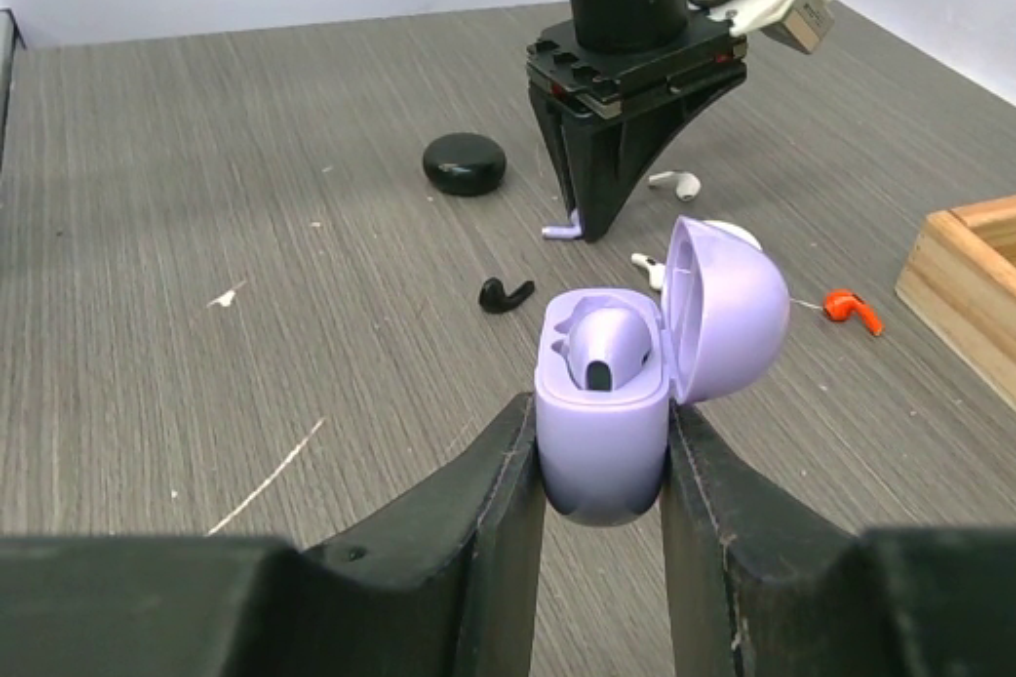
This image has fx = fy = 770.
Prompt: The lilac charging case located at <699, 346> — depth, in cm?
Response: 10.8 cm

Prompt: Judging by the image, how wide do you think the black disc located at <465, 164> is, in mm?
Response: 47 mm

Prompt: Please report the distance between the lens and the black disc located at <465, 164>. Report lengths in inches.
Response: 17.4 in

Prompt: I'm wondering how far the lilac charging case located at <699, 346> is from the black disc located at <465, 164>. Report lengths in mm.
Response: 360 mm

